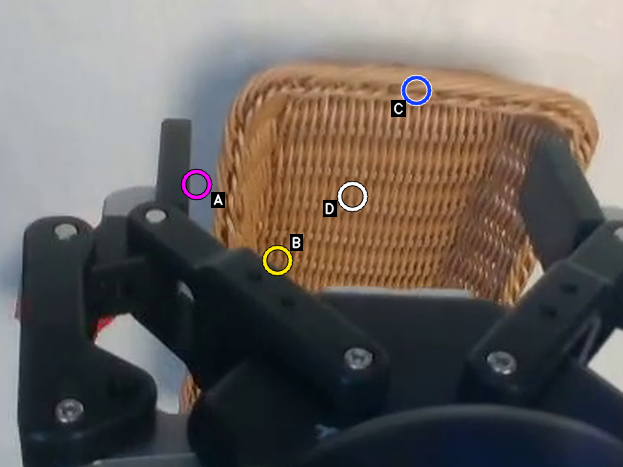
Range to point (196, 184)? about 0.588m
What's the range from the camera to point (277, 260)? about 0.614m
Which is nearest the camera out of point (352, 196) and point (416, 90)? point (416, 90)
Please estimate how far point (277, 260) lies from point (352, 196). about 0.066m
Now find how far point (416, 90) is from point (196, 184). about 0.161m
